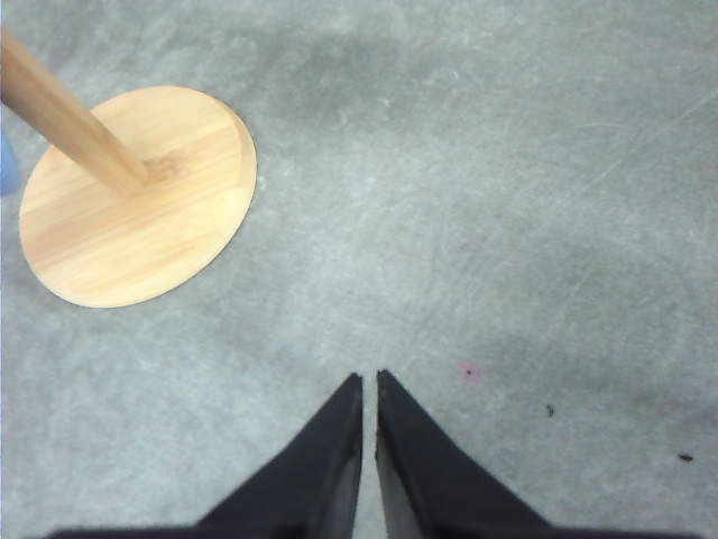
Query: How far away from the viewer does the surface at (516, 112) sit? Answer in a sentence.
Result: The range from the camera to the surface at (516, 112) is 285 mm.
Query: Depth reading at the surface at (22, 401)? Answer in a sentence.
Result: Judging by eye, the surface at (22, 401) is 270 mm from the camera.
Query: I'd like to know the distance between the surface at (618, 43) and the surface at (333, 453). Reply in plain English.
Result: Straight-line distance, the surface at (618, 43) to the surface at (333, 453): 299 mm.
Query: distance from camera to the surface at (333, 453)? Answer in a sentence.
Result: Seen from the camera, the surface at (333, 453) lies at a depth of 86 mm.
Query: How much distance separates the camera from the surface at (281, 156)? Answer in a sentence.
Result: In camera coordinates, the surface at (281, 156) has a depth of 304 mm.
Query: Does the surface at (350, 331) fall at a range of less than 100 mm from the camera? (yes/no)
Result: no
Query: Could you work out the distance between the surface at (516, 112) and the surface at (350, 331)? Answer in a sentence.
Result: Between the surface at (516, 112) and the surface at (350, 331), the distance is 153 mm.
